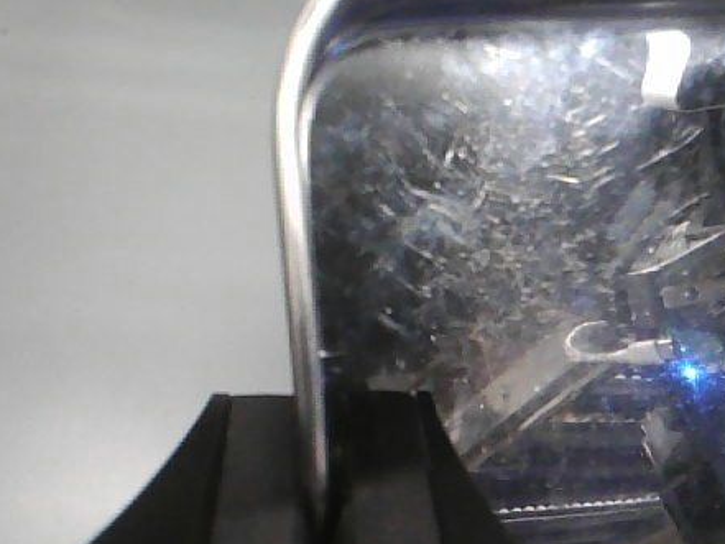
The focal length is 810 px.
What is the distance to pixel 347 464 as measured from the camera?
10.4cm

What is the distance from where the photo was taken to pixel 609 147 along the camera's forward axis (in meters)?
0.171

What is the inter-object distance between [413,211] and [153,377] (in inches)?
52.00

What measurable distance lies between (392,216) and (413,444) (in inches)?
2.33

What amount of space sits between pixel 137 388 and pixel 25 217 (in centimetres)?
44.8

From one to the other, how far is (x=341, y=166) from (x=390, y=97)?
1.7 cm

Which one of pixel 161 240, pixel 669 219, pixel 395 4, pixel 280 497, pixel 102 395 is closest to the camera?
pixel 280 497

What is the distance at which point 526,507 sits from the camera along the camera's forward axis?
0.207 meters

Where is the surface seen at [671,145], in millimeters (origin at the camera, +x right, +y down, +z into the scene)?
(64, -27, 176)

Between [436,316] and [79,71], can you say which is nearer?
[436,316]

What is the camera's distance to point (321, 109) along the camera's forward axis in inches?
5.90

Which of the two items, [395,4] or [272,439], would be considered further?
[395,4]

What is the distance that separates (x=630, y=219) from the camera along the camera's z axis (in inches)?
7.11

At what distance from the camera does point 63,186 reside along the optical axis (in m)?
1.576

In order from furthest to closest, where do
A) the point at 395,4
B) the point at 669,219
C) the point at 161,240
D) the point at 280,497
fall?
the point at 161,240 > the point at 669,219 > the point at 395,4 > the point at 280,497

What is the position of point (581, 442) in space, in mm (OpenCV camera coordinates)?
(50, 39, 196)

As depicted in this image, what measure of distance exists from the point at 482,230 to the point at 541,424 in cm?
5.2

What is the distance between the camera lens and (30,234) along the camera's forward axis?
1555 mm

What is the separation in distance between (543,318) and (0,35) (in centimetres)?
183.4

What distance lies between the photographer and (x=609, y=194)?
17.5cm

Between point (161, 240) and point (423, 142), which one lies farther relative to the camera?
point (161, 240)

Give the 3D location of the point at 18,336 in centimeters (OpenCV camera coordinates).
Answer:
(-59.2, 11.1, 139.1)

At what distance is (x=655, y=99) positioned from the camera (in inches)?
6.84
